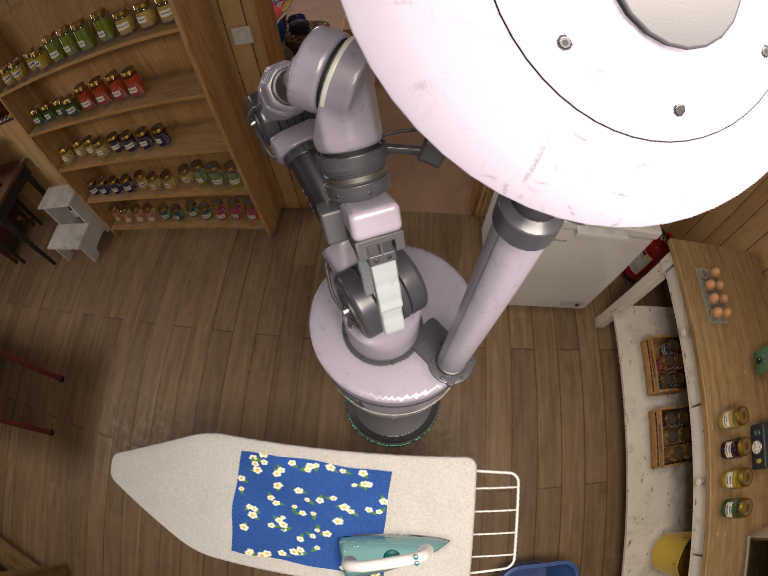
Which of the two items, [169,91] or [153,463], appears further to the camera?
[169,91]

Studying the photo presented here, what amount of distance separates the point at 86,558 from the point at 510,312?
9.837 feet

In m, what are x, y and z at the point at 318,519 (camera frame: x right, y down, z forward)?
(-0.173, 0.612, 0.875)

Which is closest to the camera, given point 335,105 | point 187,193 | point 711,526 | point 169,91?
point 335,105

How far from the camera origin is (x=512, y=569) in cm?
125.6

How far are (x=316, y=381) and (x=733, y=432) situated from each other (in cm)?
192.2

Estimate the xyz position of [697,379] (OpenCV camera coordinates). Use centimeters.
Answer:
(119.9, 35.0, 108.9)

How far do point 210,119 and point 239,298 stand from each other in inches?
40.31

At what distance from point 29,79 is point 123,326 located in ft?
5.218

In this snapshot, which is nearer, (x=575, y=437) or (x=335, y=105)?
(x=335, y=105)

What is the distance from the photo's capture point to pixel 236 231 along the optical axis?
233.5cm

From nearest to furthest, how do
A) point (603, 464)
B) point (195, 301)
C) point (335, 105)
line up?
point (335, 105) < point (603, 464) < point (195, 301)

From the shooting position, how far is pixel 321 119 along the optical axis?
0.995ft

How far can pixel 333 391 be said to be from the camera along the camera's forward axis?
1893 millimetres

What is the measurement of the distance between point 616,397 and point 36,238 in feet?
15.090

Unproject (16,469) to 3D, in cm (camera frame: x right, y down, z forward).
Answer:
(-259.7, 128.2, 158.1)

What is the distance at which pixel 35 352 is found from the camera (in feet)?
6.451

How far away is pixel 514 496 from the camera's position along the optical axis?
5.350ft

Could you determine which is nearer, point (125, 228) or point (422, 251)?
point (422, 251)

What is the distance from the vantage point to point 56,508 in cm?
150.9

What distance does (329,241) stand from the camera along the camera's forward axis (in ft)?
1.237

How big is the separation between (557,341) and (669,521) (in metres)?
1.213

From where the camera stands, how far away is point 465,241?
7.427 ft
